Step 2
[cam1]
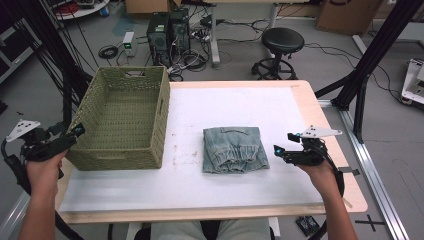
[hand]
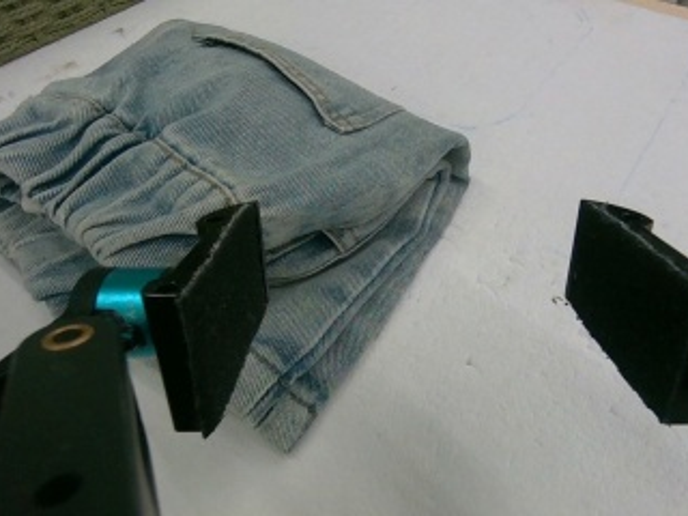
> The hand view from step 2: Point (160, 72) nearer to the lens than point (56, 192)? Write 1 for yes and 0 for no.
0
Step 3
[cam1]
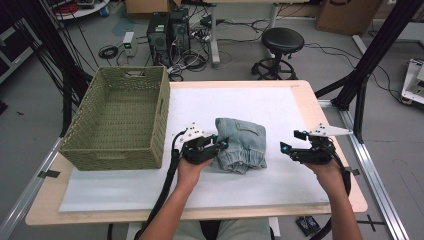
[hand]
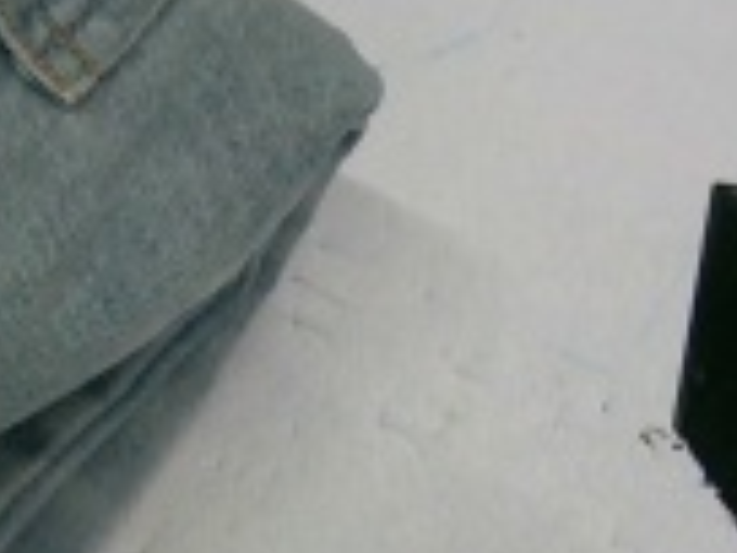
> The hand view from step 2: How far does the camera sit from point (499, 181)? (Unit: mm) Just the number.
236
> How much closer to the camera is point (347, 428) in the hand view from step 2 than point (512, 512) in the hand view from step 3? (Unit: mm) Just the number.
43
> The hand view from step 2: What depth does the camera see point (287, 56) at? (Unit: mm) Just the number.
216
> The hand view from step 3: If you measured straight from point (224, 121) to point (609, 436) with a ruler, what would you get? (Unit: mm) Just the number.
91
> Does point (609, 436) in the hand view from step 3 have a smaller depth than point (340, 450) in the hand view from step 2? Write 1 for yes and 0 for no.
0
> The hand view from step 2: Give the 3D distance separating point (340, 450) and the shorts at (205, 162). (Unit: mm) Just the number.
114
